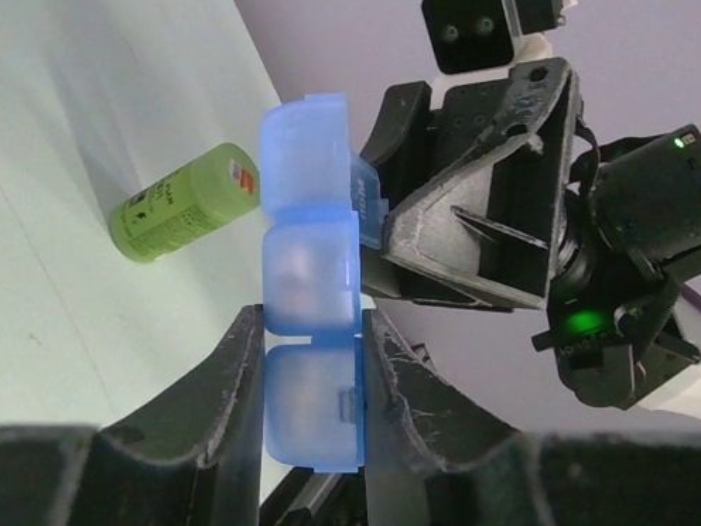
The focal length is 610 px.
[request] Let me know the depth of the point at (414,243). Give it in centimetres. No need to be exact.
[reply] ~19 cm.
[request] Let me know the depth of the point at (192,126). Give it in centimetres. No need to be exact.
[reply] ~57 cm.
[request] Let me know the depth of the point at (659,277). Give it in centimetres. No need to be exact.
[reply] ~32 cm.
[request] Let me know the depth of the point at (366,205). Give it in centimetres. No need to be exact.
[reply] ~21 cm.
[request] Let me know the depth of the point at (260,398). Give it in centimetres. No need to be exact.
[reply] ~11 cm.
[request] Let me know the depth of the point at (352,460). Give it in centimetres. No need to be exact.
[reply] ~13 cm.
